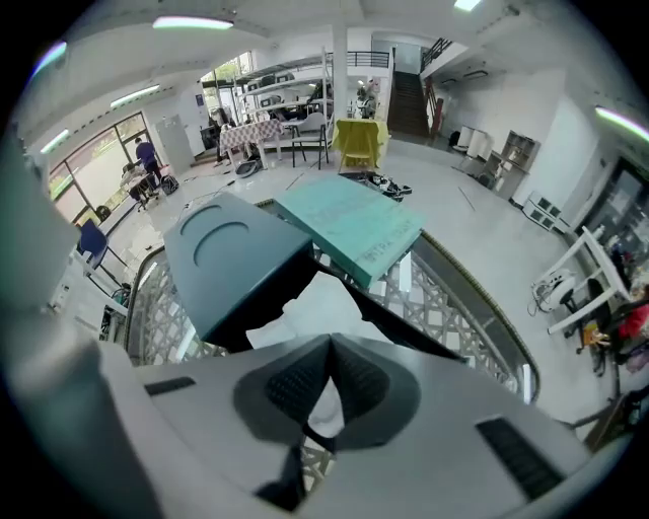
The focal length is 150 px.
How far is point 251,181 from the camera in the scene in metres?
1.998

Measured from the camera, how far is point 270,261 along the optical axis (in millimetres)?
146

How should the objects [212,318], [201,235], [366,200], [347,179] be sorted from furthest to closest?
[347,179] → [366,200] → [201,235] → [212,318]

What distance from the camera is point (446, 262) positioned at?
22.4 cm

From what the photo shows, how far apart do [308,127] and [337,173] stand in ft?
3.198

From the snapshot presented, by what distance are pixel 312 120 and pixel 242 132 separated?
1.109 meters

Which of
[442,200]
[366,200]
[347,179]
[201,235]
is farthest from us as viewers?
[442,200]

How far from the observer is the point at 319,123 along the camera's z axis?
6.192ft

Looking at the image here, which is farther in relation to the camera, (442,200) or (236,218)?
(442,200)

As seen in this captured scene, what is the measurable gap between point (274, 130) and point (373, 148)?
174.6 cm

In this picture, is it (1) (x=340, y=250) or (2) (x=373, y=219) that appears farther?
(2) (x=373, y=219)

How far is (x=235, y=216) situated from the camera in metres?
0.196

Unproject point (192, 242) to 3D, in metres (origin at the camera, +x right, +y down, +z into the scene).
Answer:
(-0.192, -0.022, 0.170)

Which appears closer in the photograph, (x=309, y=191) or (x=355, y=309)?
(x=355, y=309)

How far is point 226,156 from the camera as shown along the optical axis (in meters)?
3.057

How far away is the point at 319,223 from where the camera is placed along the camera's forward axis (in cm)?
22.7

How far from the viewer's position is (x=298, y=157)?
259.0 centimetres

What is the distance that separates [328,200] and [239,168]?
9.210 feet

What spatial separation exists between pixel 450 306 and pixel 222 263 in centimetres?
30.4

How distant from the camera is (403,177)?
1.919 meters

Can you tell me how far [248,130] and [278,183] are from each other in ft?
3.602

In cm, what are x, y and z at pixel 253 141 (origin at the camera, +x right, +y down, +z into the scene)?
(-119.9, -181.6, 188.2)

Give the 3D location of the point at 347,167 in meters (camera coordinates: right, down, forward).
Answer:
(0.253, -1.363, 2.095)
